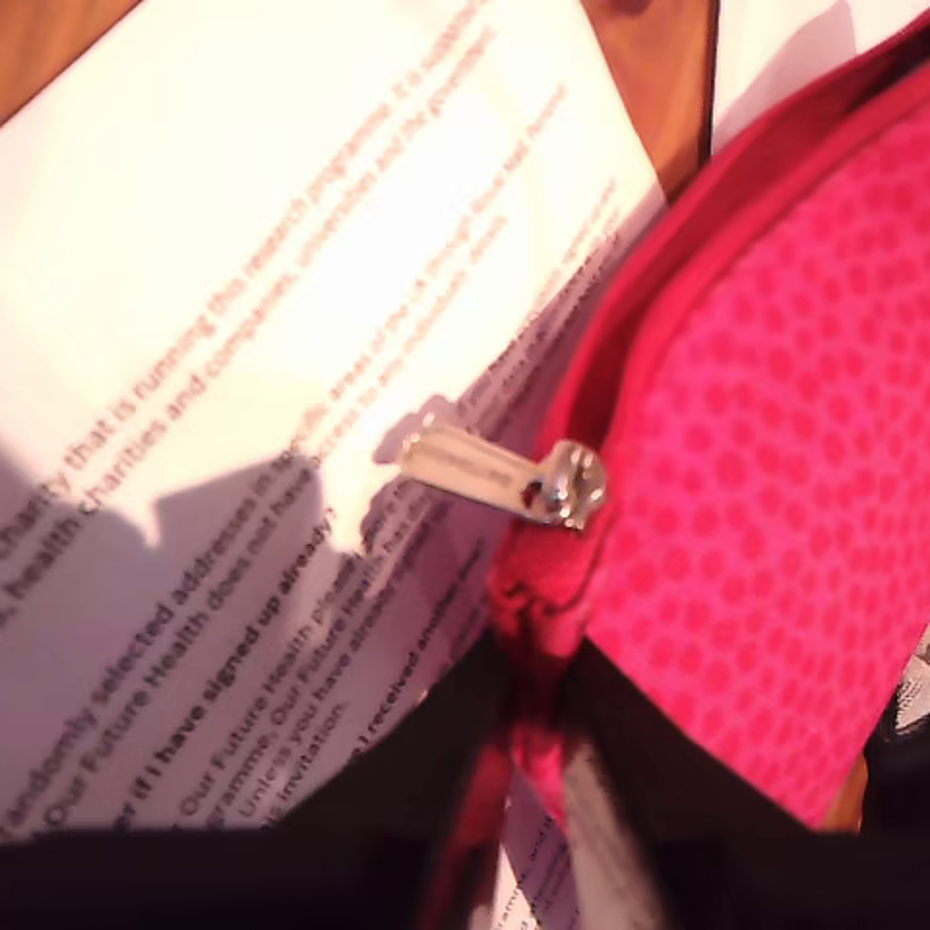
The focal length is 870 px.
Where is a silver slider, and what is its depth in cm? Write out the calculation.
Location: (560, 489)
Edge pixels: (402, 456), (605, 490)
Size in the image = sqrt((605 - 402)^2 + (490 - 456)^2) = 206 px
Physical size ≈ 2.8 cm
Distance = focal length * physical size / size in the image = 870 * 2.8 / 206 = 11.8 cm
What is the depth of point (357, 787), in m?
0.085
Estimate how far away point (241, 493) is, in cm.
11.3
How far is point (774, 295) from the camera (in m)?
0.156
